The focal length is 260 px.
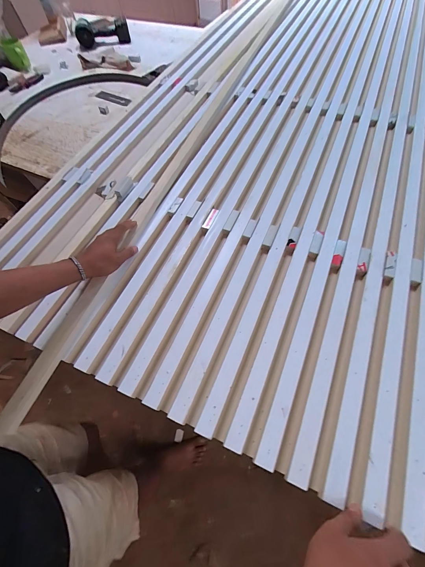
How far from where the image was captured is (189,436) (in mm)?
1207

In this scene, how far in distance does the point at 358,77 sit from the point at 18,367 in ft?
7.202

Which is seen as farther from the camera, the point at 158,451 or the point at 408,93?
the point at 158,451

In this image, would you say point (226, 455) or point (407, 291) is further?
point (226, 455)

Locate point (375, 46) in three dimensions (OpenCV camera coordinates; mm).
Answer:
(699, -1019, 1101)

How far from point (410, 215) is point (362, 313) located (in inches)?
12.16

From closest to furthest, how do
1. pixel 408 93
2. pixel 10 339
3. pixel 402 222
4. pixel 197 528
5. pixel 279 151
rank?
pixel 402 222 → pixel 279 151 → pixel 408 93 → pixel 197 528 → pixel 10 339

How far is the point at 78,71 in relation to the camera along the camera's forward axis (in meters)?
1.395

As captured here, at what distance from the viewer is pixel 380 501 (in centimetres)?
36.1

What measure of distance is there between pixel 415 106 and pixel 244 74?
63.5 cm

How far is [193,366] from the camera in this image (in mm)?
471

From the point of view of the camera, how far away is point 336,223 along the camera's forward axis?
60.6cm

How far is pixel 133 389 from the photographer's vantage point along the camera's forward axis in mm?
458

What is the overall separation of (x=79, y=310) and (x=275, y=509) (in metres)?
1.121

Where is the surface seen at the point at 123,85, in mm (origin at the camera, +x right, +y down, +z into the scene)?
(-456, -1013, 1310)

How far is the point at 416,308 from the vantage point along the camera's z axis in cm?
50.6

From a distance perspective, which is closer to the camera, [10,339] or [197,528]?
[197,528]

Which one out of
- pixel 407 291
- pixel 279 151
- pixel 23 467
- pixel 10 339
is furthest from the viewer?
pixel 10 339

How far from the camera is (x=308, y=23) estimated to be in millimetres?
1248

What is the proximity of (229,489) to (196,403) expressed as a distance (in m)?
0.967

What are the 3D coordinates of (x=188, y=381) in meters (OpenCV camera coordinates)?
(-0.043, 0.175, 0.457)

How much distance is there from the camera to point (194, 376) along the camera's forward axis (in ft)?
1.512

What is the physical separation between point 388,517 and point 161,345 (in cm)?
42.3
